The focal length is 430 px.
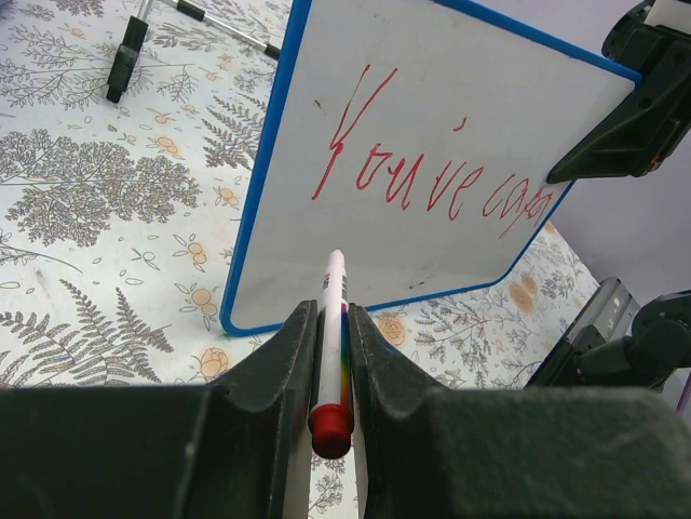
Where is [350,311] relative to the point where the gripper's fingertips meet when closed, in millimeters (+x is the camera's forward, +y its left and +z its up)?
(-16, -6, 3)

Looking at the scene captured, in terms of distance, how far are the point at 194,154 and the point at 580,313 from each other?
0.514m

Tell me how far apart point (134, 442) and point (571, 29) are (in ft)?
2.582

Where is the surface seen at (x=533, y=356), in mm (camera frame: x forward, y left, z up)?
(444, -208, -98)

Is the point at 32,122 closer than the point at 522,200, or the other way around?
the point at 32,122

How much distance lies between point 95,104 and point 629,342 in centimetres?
51.4

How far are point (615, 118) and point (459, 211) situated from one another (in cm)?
14.1

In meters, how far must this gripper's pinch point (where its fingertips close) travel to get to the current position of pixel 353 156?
0.101

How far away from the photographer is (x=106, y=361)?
0.222m

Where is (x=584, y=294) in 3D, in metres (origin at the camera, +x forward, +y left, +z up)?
(0.594, -0.351, -0.044)

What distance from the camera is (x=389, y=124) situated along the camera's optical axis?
0.709ft

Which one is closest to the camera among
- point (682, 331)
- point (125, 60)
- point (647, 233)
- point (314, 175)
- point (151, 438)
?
point (151, 438)

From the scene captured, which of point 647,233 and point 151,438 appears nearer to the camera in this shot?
point 151,438

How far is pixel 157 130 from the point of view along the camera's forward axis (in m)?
0.323

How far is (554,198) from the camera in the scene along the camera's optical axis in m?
0.365

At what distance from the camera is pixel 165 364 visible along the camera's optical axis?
0.779 feet

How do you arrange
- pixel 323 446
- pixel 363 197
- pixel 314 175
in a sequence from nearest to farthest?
1. pixel 323 446
2. pixel 314 175
3. pixel 363 197

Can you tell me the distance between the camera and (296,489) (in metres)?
0.075

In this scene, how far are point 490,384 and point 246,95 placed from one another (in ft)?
1.161

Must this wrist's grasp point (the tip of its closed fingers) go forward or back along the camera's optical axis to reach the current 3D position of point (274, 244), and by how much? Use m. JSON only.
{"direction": "forward", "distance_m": 0.081}

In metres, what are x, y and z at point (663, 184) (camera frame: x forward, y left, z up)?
(0.607, -0.474, 0.115)

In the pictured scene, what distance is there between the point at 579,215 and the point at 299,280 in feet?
1.990

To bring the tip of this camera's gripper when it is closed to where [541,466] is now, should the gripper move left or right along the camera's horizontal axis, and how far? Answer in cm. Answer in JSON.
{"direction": "right", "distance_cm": 1.6}

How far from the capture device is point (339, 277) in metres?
0.173

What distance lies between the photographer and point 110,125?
0.302 m

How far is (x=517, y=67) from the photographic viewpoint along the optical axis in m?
0.235

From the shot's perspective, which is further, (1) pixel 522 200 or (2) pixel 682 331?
(2) pixel 682 331
